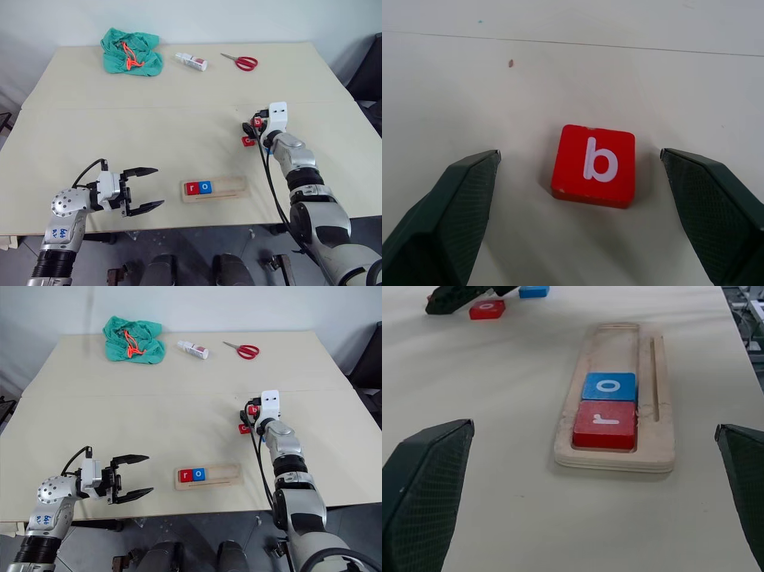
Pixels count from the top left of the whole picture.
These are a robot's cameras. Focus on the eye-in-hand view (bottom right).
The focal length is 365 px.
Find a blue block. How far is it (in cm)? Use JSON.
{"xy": [534, 289], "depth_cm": 37.8}
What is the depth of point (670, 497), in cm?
16.2
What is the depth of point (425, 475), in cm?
6.8
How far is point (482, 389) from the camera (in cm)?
25.0
